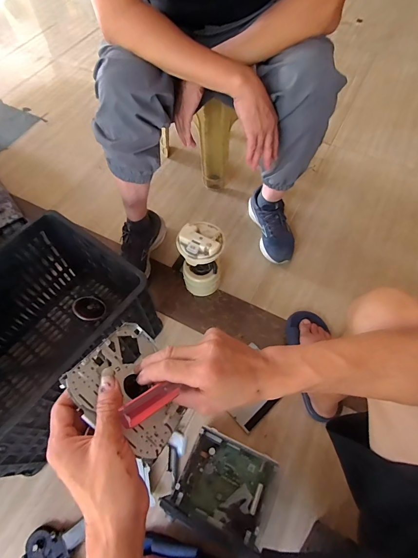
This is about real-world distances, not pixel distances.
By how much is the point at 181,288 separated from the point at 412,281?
0.71 metres

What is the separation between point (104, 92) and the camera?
22.89 inches

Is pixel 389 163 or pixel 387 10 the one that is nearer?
pixel 389 163

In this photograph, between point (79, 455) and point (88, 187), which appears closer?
point (79, 455)

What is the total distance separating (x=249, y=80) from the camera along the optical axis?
569 millimetres

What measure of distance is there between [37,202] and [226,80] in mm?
880

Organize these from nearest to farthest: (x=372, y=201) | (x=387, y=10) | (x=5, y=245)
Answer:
(x=5, y=245) → (x=372, y=201) → (x=387, y=10)

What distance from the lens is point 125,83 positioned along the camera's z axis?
1.851 feet

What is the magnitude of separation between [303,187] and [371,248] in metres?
0.31

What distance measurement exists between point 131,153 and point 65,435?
22.07 inches

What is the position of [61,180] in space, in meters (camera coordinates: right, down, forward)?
(-0.566, -0.377, 1.208)

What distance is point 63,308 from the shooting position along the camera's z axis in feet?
3.03

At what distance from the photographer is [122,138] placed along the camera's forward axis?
0.64 metres

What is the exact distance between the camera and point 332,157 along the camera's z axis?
1.23 m

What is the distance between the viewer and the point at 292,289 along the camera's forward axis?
953 millimetres

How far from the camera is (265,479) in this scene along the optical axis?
2.306ft

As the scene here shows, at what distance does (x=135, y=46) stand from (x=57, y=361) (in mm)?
756

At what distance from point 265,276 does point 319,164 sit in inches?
21.77

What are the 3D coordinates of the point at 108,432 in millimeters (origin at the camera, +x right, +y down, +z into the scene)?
(-90, 138, 283)

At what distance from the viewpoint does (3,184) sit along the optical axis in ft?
3.87

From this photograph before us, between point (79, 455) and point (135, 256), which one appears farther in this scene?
point (135, 256)

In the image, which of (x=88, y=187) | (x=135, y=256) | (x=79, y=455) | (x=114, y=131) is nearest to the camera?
(x=79, y=455)

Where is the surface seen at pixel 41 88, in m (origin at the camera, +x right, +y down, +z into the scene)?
(-0.760, -0.864, 1.429)
